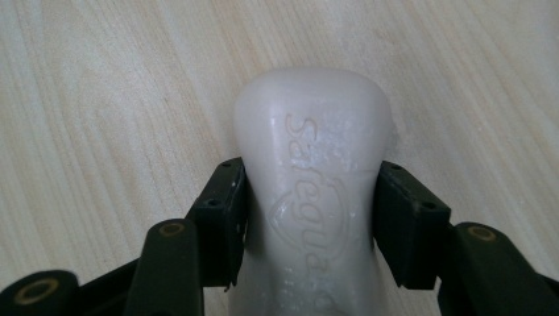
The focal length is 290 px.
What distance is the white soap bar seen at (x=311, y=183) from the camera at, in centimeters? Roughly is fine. 7
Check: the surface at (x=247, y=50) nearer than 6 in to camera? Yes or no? yes
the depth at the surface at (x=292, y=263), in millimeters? 71
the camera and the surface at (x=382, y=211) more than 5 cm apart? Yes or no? yes
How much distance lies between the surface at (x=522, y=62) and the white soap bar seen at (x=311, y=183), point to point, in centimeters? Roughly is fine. 11
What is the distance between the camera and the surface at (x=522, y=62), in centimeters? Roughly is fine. 11
